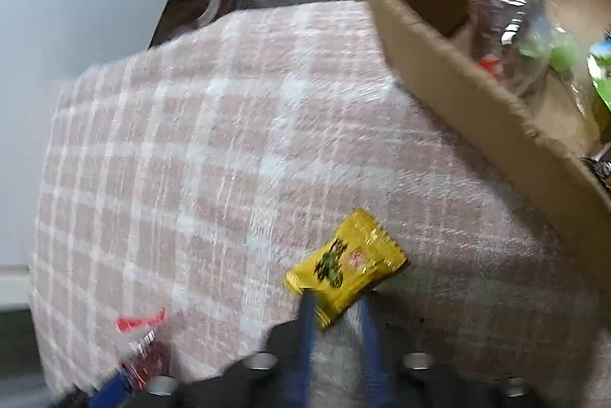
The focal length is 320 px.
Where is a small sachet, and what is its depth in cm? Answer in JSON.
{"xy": [346, 267], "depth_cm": 11.3}
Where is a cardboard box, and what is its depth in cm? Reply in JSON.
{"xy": [484, 92], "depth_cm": 5.3}
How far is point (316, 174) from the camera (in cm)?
12.4
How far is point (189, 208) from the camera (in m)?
0.145
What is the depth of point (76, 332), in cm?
18.7
